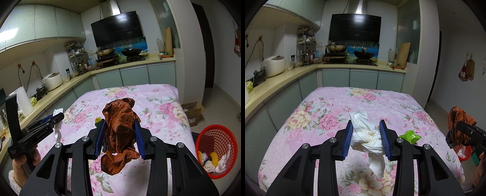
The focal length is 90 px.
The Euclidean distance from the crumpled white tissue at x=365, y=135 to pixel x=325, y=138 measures 8 in.
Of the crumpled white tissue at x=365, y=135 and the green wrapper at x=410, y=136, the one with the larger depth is the green wrapper.
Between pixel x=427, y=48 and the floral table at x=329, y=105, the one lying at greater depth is pixel x=427, y=48.
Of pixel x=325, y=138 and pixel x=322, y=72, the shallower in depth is pixel x=325, y=138.
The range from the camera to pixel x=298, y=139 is 9 in.
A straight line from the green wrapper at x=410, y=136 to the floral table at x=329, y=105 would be 14 in long.
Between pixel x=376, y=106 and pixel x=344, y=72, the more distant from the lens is pixel x=344, y=72.
